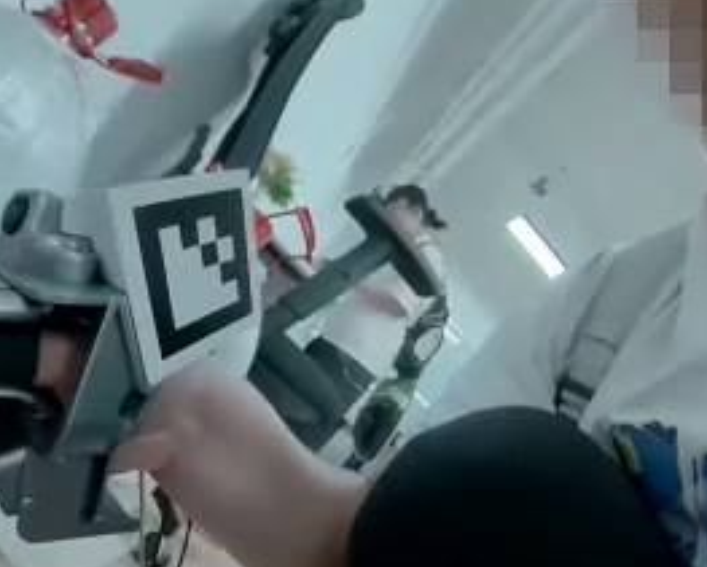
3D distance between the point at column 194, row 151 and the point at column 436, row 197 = 289.7 cm
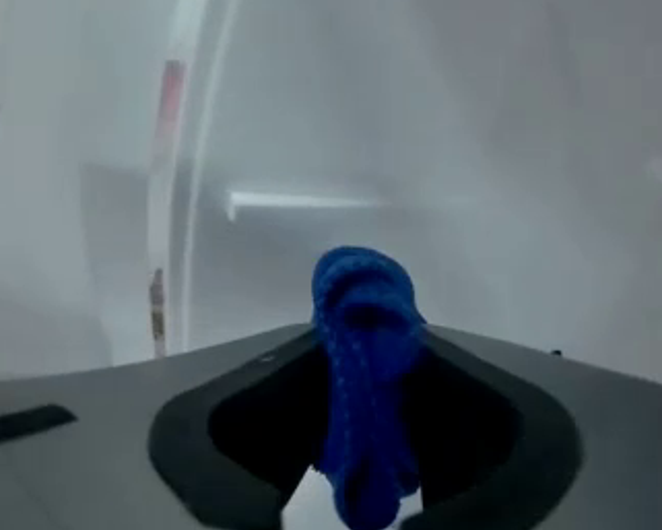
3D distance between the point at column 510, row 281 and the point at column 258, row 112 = 16.2 cm
